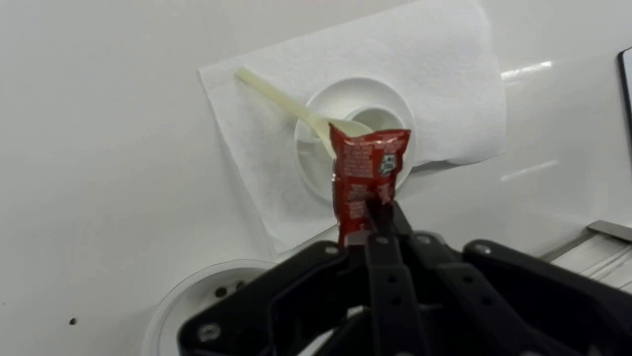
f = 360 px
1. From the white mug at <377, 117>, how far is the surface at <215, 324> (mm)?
266 millimeters
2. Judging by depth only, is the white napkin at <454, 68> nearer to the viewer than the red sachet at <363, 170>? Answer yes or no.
no
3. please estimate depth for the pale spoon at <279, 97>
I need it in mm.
320 millimeters
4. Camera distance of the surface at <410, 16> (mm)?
348 millimeters
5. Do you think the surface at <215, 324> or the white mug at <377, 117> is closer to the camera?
the surface at <215, 324>
